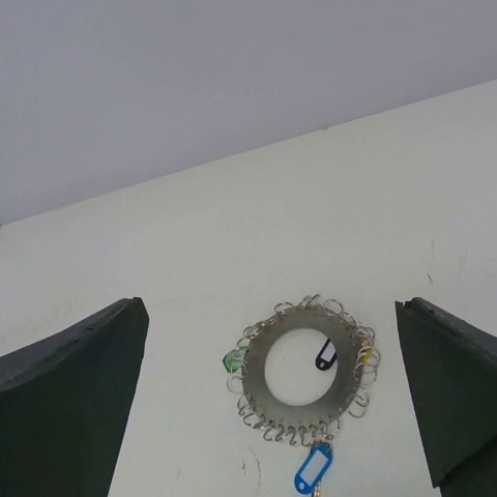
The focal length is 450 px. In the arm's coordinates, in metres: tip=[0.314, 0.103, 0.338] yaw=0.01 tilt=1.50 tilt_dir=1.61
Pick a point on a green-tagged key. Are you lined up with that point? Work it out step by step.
Green-tagged key: pixel (232, 359)
Spot straight below the gripper: (422, 467)
Gap right in the image ≈ -0.195 m
Gap up in the image ≈ 0.130 m
Image right, in the arm's axes = (cos(yaw), sin(yaw)) = (cos(0.01), sin(0.01)) = (1.000, 0.010)
Image up, in the arm's axes = (-sin(yaw), cos(yaw)) = (-0.010, 1.000)
Move = gap right × image right + gap up × image up = -0.195 × (1.000, 0.010) + 0.130 × (-0.010, 1.000) = (-0.196, 0.128) m
Goal = tip + move = (0.314, 0.103) + (-0.196, 0.128) = (0.118, 0.231) m
Distance to move = √((-0.196)² + 0.128²) = 0.234 m
Lined up (within 0.02 m)? 0.234 ≥ 0.02, so no
